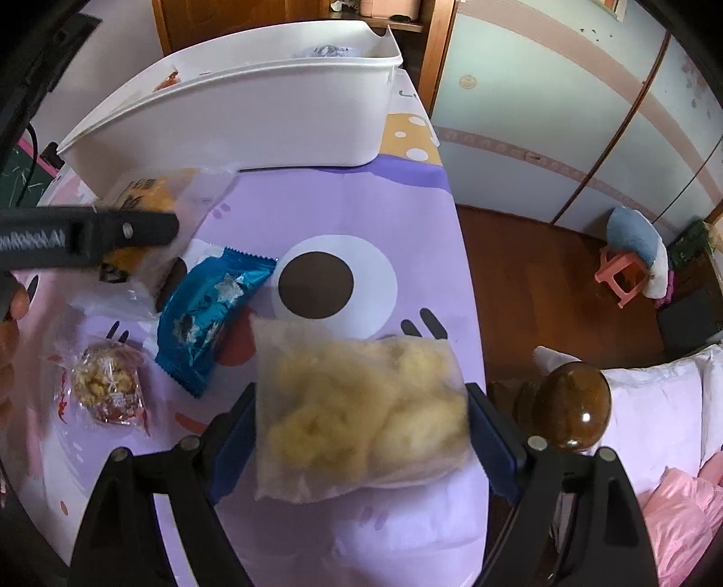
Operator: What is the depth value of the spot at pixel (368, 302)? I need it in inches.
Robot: about 5.6 in
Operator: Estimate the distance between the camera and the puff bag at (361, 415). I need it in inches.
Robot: about 3.6 in
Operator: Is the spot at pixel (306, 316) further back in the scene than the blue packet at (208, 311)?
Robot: yes
